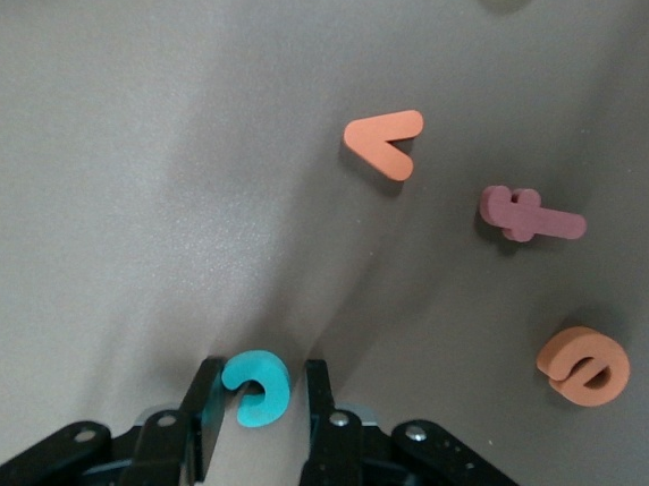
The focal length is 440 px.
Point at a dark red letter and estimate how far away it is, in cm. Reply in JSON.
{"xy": [529, 214], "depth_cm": 14.4}
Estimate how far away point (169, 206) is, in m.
0.15
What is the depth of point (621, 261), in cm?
15.0
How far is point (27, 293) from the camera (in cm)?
15.6
